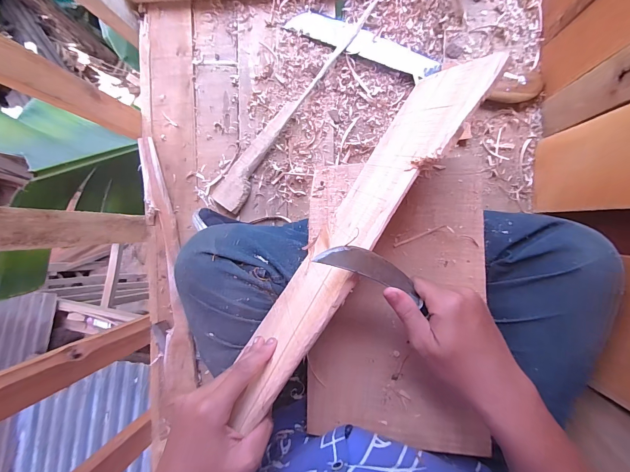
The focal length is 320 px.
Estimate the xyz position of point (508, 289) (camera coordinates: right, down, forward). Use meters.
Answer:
(0.216, 0.060, 0.356)

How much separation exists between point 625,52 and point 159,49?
698mm

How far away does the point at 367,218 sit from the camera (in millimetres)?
297

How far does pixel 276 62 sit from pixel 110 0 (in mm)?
299

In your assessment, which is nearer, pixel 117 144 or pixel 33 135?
pixel 33 135

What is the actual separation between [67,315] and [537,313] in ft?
6.718

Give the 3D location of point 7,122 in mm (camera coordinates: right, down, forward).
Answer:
(-751, -277, 781)

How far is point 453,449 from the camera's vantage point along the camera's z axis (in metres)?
0.349

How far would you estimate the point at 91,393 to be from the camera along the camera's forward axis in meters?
1.485

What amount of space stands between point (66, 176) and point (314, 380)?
2.488 feet

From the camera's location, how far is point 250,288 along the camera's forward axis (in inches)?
15.16

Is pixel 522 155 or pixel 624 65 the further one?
pixel 522 155

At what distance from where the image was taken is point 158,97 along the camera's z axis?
0.604 metres

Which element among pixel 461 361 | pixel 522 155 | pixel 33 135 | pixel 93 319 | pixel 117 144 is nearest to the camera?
pixel 461 361

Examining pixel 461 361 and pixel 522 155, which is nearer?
pixel 461 361

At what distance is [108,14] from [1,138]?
0.452m

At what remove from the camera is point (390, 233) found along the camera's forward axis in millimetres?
376

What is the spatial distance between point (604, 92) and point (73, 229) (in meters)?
0.728

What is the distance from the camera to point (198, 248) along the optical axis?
1.257ft

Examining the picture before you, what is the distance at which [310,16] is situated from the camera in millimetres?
560

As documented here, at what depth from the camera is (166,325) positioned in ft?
2.032

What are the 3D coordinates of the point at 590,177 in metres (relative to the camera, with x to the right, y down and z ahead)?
(0.353, -0.075, 0.410)

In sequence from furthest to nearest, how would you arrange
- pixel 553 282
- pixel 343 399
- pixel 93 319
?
pixel 93 319
pixel 343 399
pixel 553 282
